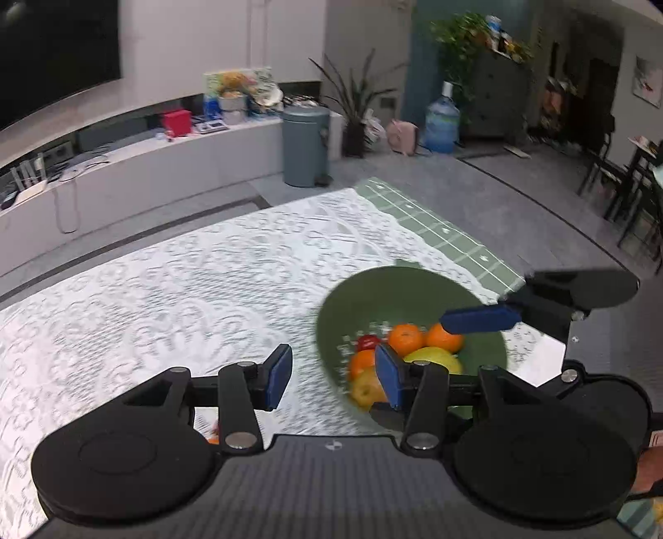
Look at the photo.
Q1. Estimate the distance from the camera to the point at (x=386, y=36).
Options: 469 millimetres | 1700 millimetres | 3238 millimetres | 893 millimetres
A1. 1700 millimetres

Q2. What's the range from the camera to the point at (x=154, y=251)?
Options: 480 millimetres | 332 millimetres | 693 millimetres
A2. 480 millimetres

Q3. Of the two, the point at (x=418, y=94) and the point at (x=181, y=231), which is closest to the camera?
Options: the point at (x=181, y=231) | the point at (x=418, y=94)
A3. the point at (x=181, y=231)

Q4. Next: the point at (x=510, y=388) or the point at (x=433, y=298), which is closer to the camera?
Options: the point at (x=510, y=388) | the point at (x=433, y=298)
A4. the point at (x=510, y=388)

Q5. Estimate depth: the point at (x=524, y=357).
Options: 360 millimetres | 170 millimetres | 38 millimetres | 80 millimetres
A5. 360 millimetres

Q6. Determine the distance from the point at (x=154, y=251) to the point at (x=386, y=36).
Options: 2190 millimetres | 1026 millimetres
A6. 2190 millimetres

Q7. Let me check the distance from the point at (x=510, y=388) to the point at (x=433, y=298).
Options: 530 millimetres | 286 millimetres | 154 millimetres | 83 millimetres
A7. 286 millimetres

